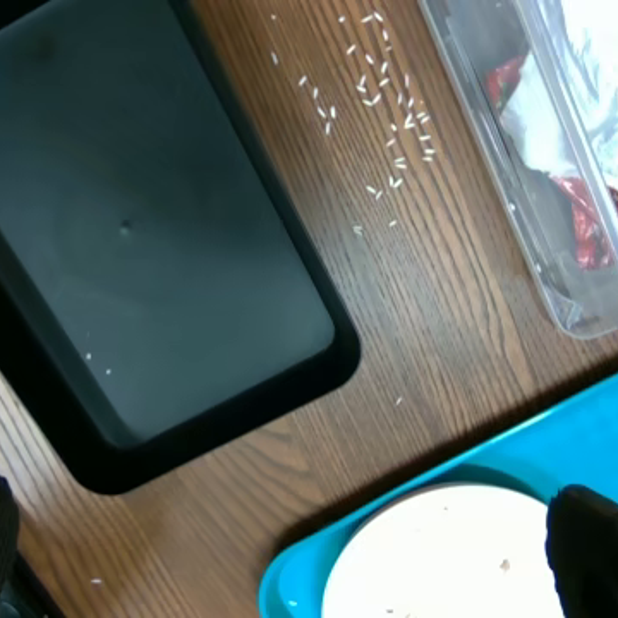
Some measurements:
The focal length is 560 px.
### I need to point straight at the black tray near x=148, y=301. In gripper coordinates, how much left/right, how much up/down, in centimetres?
left 8.4 / down 7.2

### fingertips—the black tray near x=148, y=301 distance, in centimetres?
26.1

